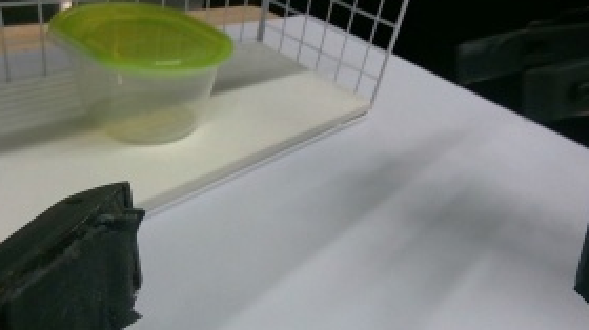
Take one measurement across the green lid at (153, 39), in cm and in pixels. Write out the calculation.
Physical size ≈ 10.9 cm
Endpoints: (48, 28), (232, 48)
Apparent size = √((232 − 48)² + (48 − 28)²) = 185 px
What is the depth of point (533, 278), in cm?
30.9
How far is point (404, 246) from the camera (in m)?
0.30
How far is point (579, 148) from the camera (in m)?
0.52
